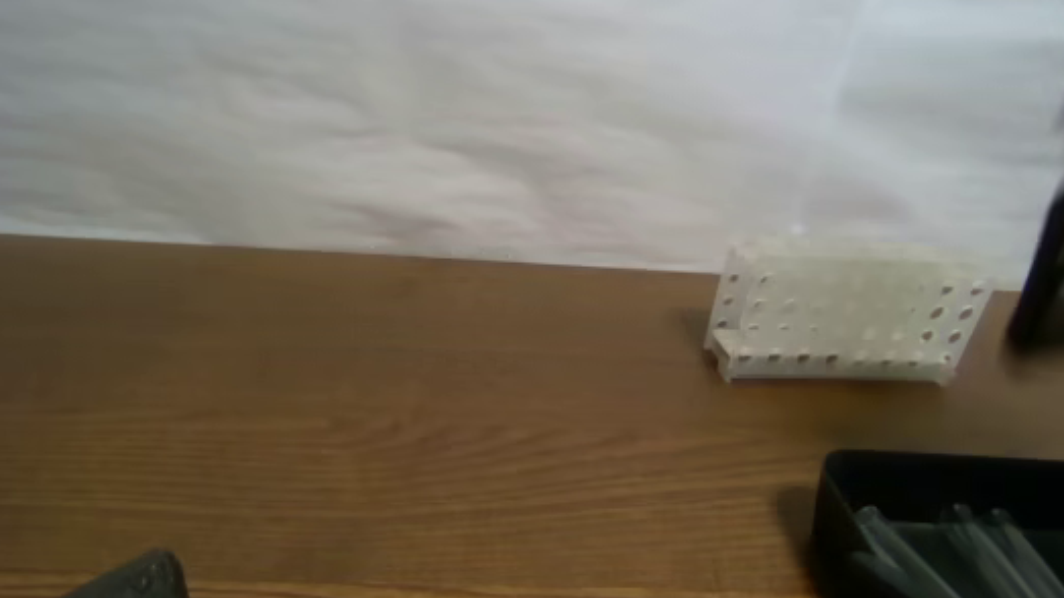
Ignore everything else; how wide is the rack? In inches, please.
3.8 in.

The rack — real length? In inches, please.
7.3 in.

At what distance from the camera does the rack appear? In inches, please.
18.0 in.

